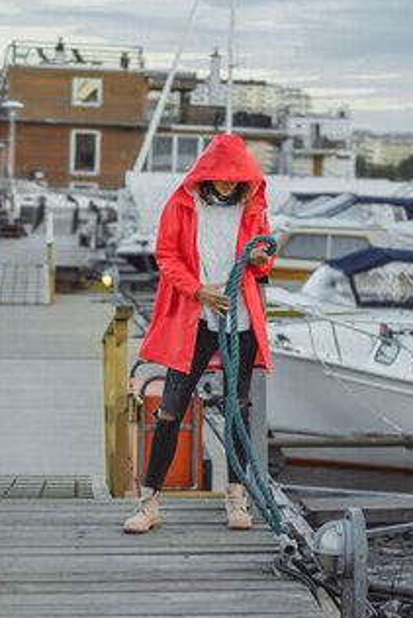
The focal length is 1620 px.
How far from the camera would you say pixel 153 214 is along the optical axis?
137 feet

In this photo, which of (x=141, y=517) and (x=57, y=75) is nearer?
(x=141, y=517)

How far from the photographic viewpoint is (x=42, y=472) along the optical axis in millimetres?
12576

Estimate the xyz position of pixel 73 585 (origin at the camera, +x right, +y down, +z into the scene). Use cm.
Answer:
(-52, 109, 632)

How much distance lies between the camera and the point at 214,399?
1080cm

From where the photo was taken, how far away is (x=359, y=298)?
2357cm

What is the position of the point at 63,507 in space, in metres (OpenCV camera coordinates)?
(-0.71, 0.99, 8.01)

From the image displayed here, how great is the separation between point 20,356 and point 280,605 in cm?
1534

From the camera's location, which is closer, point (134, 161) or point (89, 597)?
point (89, 597)

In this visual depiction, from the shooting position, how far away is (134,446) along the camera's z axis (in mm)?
10909

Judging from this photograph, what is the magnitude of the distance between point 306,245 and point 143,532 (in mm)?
24565

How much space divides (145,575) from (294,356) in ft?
38.7

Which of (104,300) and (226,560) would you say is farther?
(104,300)

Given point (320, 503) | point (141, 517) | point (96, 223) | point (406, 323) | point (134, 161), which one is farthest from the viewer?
point (134, 161)

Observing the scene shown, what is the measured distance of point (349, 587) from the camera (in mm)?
6079

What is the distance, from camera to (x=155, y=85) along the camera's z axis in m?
75.1

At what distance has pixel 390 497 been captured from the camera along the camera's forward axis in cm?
1278

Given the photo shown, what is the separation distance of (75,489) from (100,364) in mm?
10415

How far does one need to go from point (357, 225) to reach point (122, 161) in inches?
1549

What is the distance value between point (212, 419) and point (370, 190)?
32.5m

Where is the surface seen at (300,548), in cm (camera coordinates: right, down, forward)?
(40, 103, 694)

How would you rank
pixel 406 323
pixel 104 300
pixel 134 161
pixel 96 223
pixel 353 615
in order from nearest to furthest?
pixel 353 615
pixel 406 323
pixel 104 300
pixel 96 223
pixel 134 161

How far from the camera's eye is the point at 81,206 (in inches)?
2252
